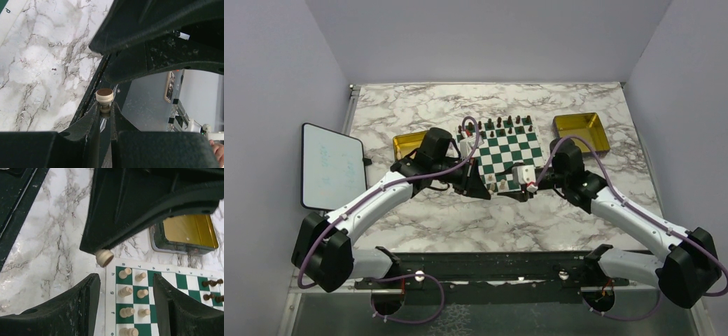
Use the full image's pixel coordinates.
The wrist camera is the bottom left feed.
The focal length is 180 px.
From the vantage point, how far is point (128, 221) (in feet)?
0.451

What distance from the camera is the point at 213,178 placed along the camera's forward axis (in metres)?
0.111

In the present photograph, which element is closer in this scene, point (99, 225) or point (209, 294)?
point (99, 225)

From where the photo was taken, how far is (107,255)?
0.498 feet

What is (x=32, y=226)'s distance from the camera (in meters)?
0.341

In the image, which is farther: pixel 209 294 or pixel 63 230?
pixel 209 294

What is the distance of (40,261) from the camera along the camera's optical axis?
321 millimetres

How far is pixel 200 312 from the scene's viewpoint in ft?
0.212

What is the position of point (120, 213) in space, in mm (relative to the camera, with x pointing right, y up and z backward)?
(7, 30, -139)

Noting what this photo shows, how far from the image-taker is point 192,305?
0.076 metres

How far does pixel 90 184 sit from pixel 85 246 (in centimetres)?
31.7

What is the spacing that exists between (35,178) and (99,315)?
11.96 inches

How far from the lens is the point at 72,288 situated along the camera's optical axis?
0.110 m

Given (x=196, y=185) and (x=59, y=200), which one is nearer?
(x=196, y=185)

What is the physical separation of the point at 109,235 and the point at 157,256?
291 millimetres

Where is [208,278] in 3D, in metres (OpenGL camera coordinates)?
(0.258, -0.071, -0.442)

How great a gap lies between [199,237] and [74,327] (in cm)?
48.6
